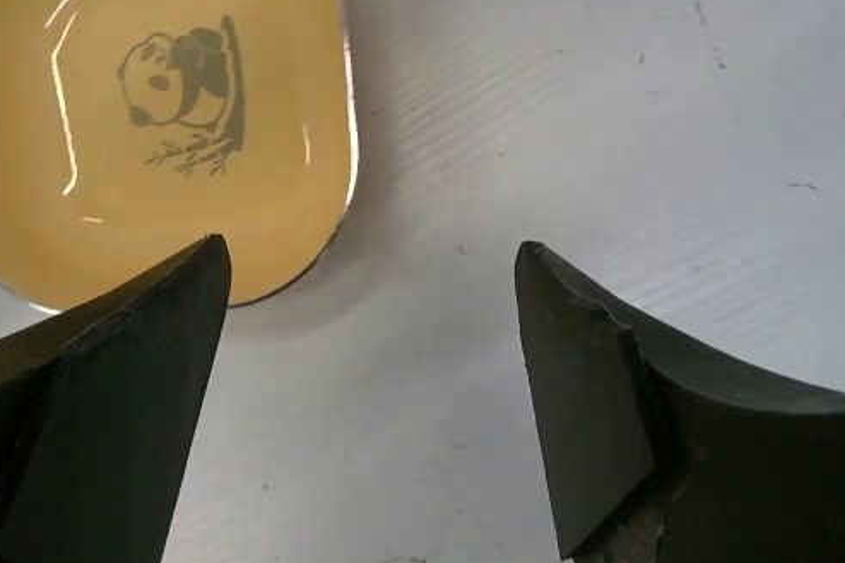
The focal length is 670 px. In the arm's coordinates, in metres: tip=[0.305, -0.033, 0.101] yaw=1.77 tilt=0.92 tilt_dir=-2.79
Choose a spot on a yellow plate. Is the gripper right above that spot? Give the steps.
Yellow plate: pixel (151, 88)
Where the gripper would land: (429, 234)
Gap right in the image: about -0.106 m
Gap up in the image: about 0.053 m
Image right, in the arm's axes = (cos(yaw), sin(yaw)) = (cos(1.77), sin(1.77)) = (-0.198, 0.980)
Image up, in the arm's axes = (-sin(yaw), cos(yaw)) = (-0.980, -0.198)
Move = gap right * image right + gap up * image up = -0.106 * (-0.198, 0.980) + 0.053 * (-0.980, -0.198) = (-0.031, -0.114) m
Goal = tip + move = (0.305, -0.033) + (-0.031, -0.114) = (0.274, -0.147) m
Length of the move = sqrt((-0.031)^2 + (-0.114)^2) = 0.118 m
Lined up (within 0.02 m)? 0.118 >= 0.02, so no
